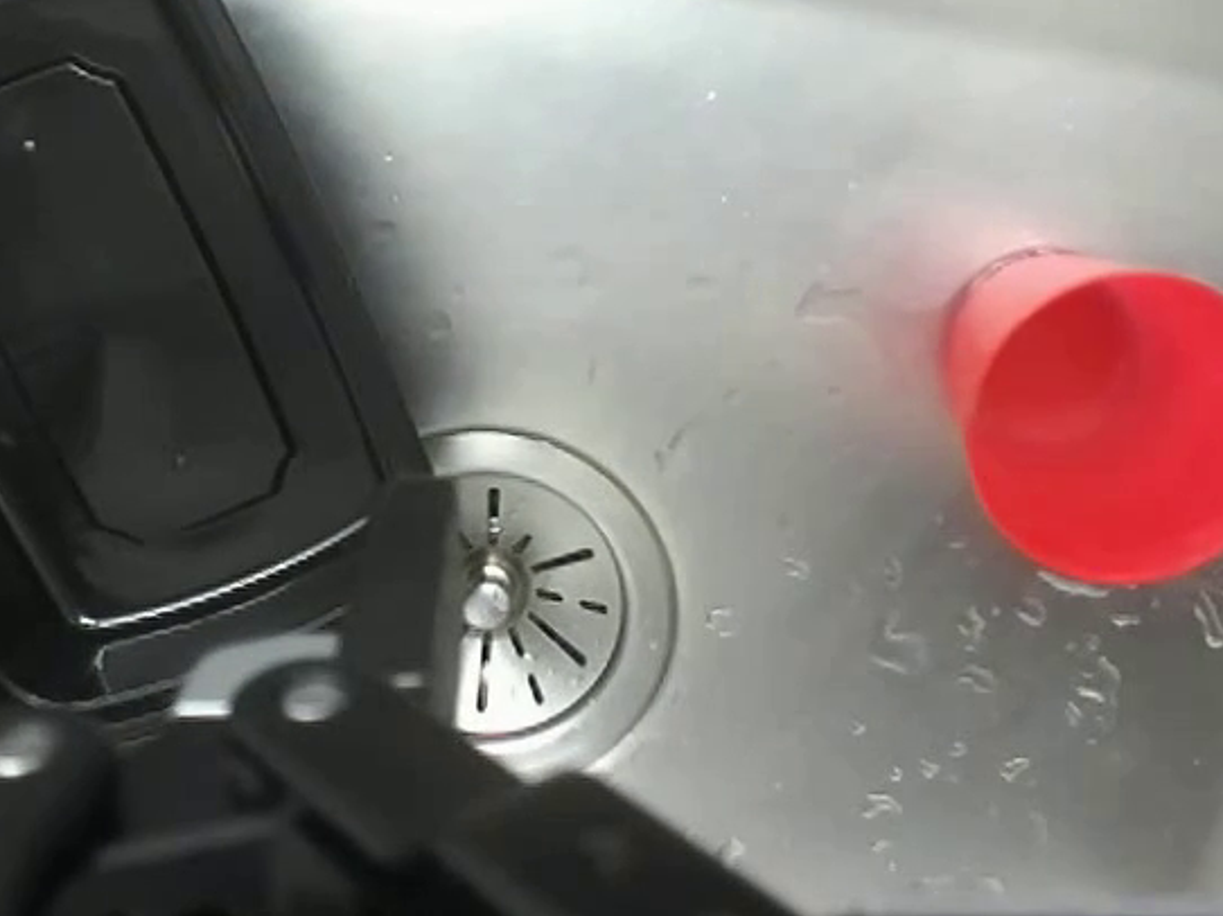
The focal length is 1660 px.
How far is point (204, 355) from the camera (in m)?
0.460
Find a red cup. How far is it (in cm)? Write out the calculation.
Location: (1122, 423)
Opposite edges: (1078, 581), (1142, 269)
Span in the image = √((1142 − 1078)² + (581 − 269)²) = 318 px
Real span ≈ 7.5 cm
Depth = focal length × real span ÷ span in the image = 1660 × 7.5 ÷ 318 = 39.2 cm
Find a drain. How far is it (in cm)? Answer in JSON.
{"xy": [535, 603], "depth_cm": 48.2}
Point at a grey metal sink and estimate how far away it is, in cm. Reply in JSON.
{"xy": [637, 86], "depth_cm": 44.4}
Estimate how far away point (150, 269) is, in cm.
45.5
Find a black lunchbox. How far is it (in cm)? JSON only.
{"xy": [95, 289], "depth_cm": 45.7}
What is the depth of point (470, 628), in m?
0.486
